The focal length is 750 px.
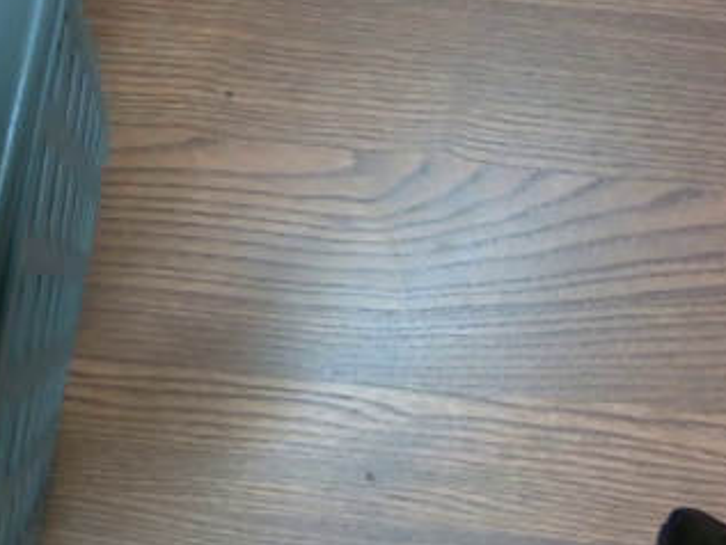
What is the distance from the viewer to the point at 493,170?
0.414m

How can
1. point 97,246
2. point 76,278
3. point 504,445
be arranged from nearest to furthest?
point 76,278
point 97,246
point 504,445

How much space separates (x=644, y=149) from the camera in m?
0.429

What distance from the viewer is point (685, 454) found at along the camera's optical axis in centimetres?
42.5

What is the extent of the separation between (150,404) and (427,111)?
0.705ft

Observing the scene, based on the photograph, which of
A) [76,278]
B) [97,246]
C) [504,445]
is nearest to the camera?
[76,278]

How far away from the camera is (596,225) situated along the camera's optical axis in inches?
16.63

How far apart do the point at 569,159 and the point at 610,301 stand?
7.9cm

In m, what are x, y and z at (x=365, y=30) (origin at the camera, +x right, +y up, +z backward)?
(0.000, 0.130, -0.407)

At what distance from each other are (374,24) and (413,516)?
26.4cm

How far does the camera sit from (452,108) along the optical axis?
1.353 ft

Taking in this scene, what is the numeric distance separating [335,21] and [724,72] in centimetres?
21.5

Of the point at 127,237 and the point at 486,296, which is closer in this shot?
the point at 127,237

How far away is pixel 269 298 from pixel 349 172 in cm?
8.0

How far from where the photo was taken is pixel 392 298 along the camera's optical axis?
402mm

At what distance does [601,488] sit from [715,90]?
22.5 cm

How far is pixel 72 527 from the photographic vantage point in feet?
1.208

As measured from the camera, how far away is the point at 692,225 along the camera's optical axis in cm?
43.1

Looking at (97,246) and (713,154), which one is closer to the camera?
(97,246)

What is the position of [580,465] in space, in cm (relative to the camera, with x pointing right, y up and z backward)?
(11.4, -10.3, -41.5)

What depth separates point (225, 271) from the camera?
38.8 cm

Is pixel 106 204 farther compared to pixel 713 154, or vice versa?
pixel 713 154

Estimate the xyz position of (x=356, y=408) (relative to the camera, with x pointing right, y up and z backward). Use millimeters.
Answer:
(-5, -72, -396)
